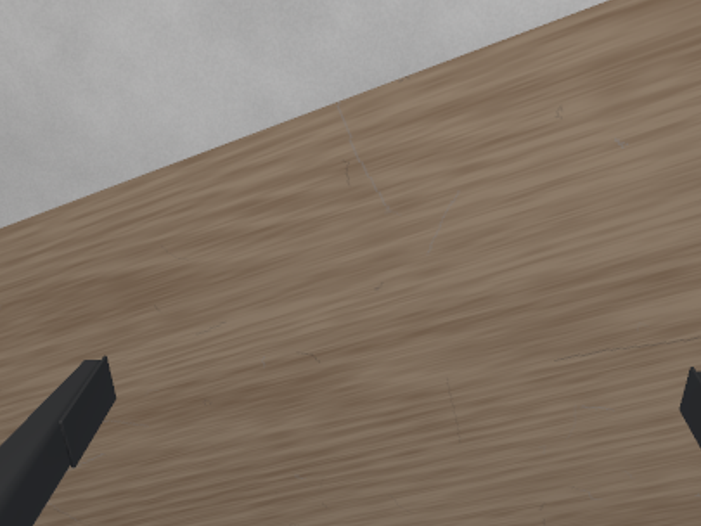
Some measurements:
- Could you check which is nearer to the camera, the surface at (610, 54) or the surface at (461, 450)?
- The surface at (610, 54) sits closer.
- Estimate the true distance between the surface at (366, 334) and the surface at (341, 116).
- It comes to 68 mm.
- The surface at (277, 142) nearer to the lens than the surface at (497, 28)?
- No.
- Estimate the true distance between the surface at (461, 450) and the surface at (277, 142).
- Roughly 117 mm.
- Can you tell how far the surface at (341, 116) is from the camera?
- The depth is 163 mm.
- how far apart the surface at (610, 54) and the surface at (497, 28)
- Estimated: 28 mm.
